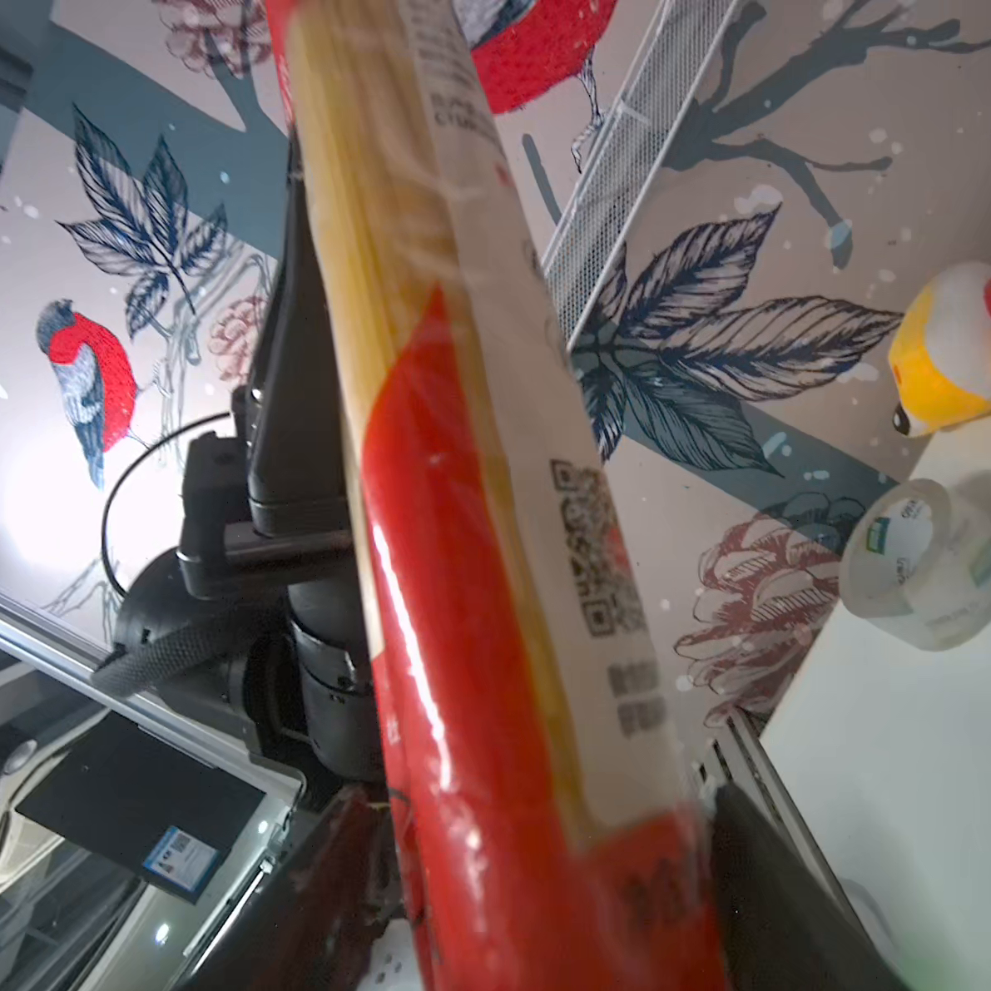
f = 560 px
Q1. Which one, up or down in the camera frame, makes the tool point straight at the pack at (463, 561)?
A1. Up

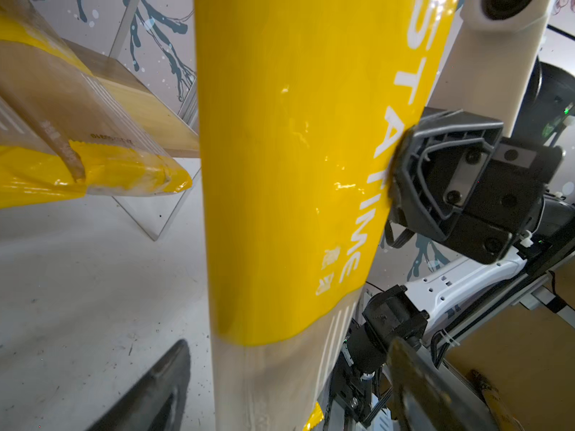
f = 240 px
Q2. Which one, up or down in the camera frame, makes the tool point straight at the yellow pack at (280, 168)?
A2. Up

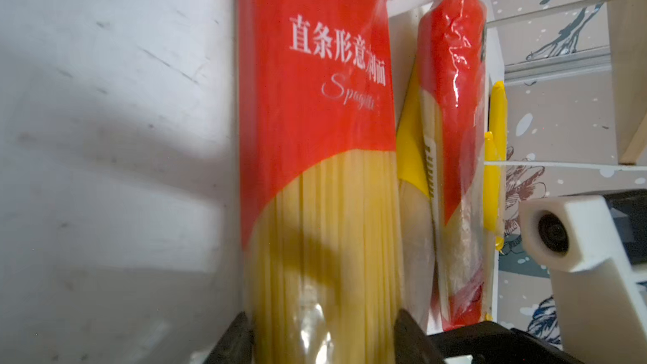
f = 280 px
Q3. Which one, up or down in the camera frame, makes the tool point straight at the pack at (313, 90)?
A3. Up

